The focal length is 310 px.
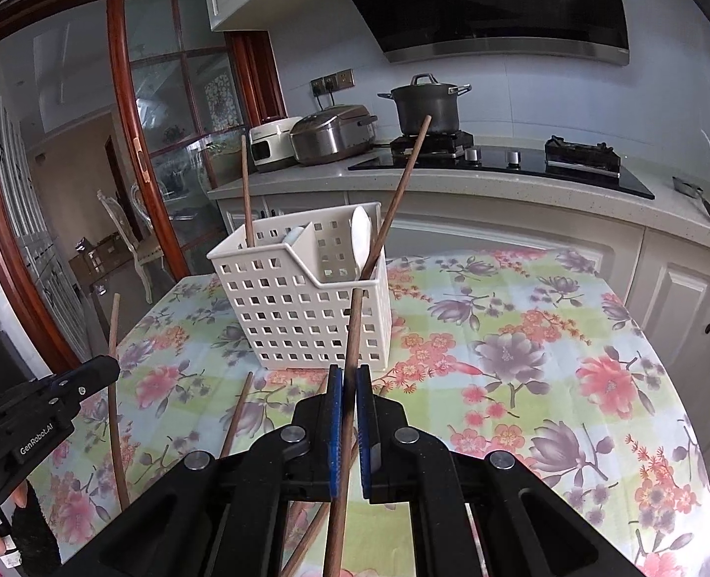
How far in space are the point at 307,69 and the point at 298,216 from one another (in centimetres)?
141.6

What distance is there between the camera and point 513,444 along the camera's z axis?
20.1 centimetres

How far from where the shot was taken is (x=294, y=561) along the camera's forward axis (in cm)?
14.4

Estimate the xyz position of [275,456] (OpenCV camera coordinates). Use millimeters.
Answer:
(-20, 43, 68)

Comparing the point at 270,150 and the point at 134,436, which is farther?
the point at 270,150

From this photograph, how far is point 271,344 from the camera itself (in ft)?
0.992

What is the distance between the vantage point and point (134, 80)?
882mm

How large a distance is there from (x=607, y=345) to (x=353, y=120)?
1083 millimetres

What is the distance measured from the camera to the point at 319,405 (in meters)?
0.095

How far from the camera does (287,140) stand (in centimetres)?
117.5

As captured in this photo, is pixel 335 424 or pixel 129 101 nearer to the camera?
pixel 335 424

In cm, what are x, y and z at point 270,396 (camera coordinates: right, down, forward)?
(-8.6, 11.0, 29.2)

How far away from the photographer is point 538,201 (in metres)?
0.497

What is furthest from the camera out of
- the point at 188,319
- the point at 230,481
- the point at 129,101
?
the point at 129,101

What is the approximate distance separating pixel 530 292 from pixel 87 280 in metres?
5.533

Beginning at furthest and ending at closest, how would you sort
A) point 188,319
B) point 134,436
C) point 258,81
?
point 258,81, point 188,319, point 134,436

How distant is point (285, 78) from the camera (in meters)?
1.348

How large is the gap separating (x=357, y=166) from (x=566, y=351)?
0.710 m

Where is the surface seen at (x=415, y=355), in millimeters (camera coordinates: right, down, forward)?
(64, 70, 313)

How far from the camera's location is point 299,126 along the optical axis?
1034mm

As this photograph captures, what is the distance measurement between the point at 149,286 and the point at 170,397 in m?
2.517

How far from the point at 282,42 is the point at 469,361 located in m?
1.755
